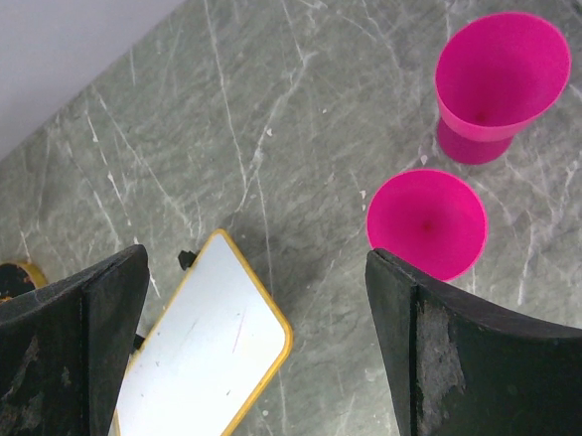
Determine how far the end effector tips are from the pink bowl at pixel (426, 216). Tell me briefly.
Straight-line range from the fingertips to the pink bowl at pixel (426, 216): 26.8 centimeters.
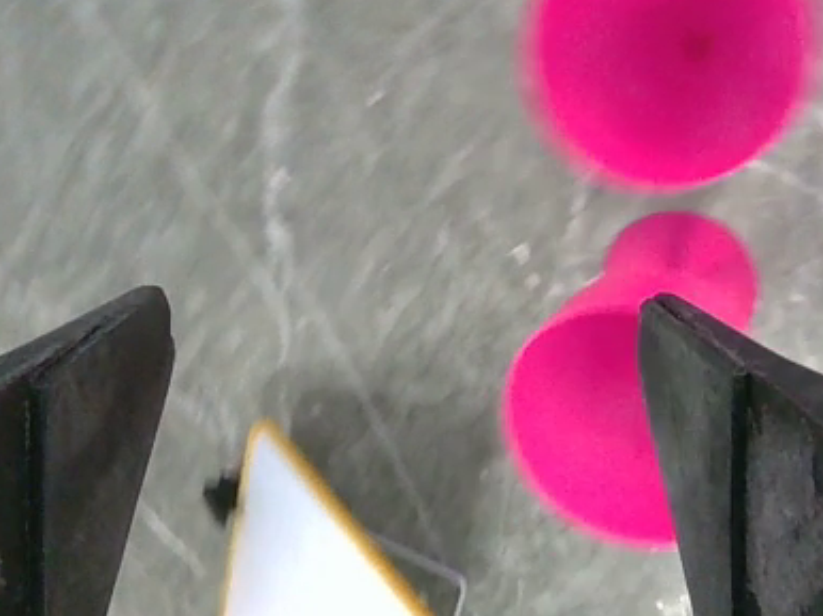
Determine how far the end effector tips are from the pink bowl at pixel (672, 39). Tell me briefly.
Straight-line range from the fingertips to the pink bowl at pixel (672, 39): 13.8 centimeters.
